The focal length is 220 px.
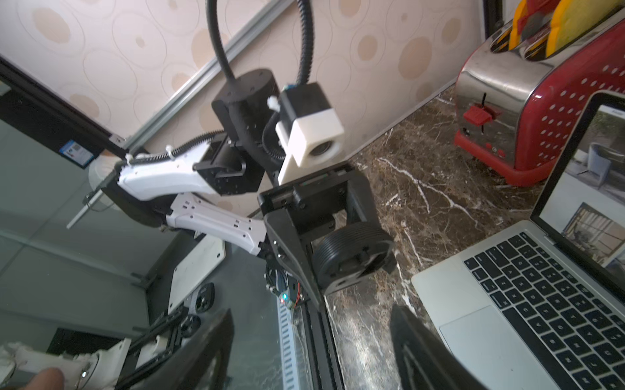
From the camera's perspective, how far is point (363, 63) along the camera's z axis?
2.060 ft

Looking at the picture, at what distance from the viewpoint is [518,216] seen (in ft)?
1.257

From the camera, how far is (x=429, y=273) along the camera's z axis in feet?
1.327

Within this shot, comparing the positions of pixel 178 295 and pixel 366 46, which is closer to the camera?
pixel 366 46

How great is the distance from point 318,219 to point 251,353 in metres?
0.469

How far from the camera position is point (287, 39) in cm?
55.4

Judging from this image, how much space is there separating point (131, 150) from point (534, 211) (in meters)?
0.903

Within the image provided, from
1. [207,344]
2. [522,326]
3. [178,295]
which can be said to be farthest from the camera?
[178,295]

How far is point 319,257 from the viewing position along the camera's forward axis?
0.154m

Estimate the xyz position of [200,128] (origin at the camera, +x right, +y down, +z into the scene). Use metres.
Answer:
(-0.324, -0.179, 0.636)

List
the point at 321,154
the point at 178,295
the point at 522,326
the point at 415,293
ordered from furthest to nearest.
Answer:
1. the point at 178,295
2. the point at 415,293
3. the point at 522,326
4. the point at 321,154

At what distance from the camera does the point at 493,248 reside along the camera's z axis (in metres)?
0.371

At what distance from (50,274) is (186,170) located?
2.880 metres

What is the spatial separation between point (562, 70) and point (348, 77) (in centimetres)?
45.2

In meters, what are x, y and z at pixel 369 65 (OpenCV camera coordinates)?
(0.162, -0.348, 0.634)

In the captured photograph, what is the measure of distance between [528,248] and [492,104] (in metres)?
0.220

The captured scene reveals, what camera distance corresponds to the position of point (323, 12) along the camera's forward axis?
538 millimetres

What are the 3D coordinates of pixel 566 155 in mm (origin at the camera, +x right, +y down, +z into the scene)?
(321, -47, 279)

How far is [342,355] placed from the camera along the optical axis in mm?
421

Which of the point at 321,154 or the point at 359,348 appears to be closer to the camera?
the point at 321,154

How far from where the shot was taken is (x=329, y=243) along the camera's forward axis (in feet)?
0.491

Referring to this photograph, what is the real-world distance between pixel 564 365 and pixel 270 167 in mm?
419

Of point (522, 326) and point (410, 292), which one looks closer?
point (522, 326)
